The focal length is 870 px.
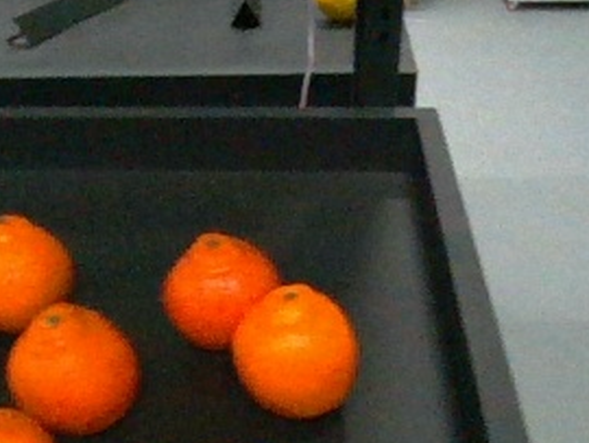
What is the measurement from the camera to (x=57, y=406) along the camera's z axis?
59.1cm

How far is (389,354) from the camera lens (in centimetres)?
71.5

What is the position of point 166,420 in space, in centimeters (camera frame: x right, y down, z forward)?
(-9.6, 14.9, 64.3)

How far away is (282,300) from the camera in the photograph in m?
0.627

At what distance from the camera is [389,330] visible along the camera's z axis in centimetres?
74.4

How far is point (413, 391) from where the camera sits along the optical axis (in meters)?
0.674

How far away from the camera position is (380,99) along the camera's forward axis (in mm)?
999

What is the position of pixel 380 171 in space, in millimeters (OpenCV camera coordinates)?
(96, -56, 988)

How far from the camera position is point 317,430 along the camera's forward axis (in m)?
0.636

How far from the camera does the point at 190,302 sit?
673 mm

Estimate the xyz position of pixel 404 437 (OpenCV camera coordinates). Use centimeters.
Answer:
(8.0, 15.8, 63.1)

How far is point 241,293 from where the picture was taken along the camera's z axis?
667 mm
